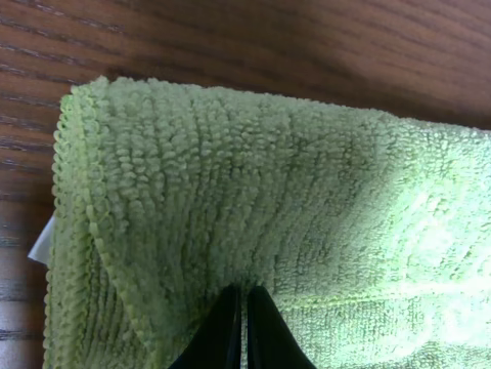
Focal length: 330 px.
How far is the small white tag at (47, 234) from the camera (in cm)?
8.1
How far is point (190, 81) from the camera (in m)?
0.092
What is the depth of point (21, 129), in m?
0.077
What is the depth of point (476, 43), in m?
0.139
